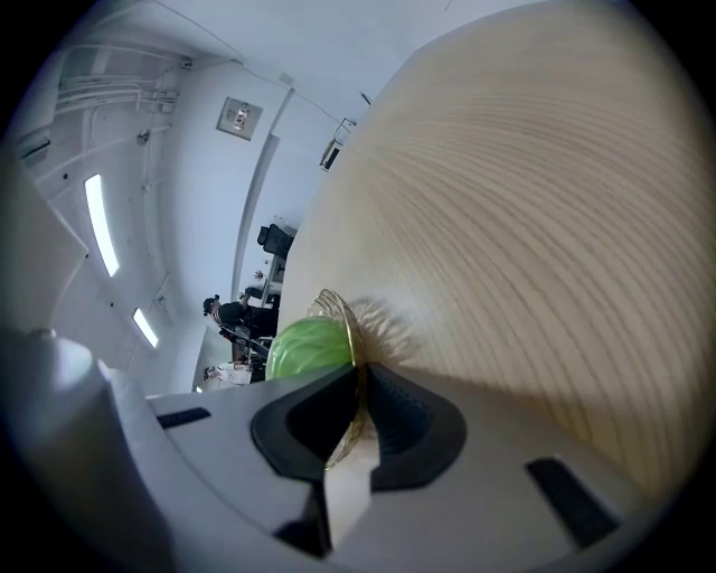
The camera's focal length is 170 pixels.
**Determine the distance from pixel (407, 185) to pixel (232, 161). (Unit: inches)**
120 in

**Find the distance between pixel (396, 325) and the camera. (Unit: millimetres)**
136 mm

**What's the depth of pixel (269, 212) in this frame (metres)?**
2.53 m

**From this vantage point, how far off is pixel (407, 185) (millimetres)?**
167 mm

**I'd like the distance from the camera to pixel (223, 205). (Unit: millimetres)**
2183 mm

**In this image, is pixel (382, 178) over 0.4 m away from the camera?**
nope

